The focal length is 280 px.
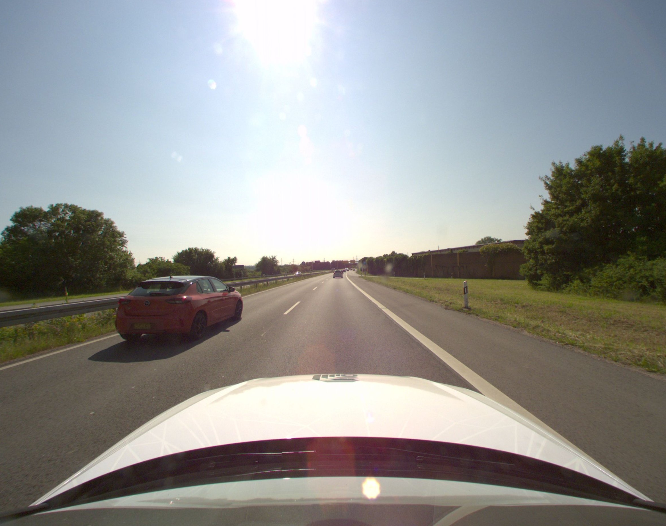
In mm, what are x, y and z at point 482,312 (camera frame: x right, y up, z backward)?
(4849, -1611, -8990)

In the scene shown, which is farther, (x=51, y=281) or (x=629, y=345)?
(x=51, y=281)

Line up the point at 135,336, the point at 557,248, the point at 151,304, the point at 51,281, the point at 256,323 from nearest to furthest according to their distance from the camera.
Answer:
the point at 135,336
the point at 151,304
the point at 256,323
the point at 557,248
the point at 51,281

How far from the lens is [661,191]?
18.1 metres

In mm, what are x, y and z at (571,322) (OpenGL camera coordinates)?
(7379, -1810, -8562)

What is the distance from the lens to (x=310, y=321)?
321 inches

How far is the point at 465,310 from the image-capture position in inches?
383

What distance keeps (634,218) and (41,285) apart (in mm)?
50472

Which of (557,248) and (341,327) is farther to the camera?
(557,248)

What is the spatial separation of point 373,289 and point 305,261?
113ft

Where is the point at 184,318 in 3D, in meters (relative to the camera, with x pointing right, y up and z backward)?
(-3.03, -1.12, -5.56)

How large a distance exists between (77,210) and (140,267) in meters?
10.2

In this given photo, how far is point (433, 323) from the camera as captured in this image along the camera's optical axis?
7.68 metres

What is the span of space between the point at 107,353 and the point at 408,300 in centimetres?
1162

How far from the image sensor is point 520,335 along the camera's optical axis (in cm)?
618

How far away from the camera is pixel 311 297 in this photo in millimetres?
15724

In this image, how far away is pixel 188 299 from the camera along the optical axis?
5840 mm

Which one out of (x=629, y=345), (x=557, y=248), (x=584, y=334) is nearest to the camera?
(x=629, y=345)

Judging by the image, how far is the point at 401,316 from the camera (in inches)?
352

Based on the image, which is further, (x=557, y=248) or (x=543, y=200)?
(x=543, y=200)

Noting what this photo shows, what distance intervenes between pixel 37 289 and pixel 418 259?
56.6m

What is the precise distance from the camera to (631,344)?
5.31 m

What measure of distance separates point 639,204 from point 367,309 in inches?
894
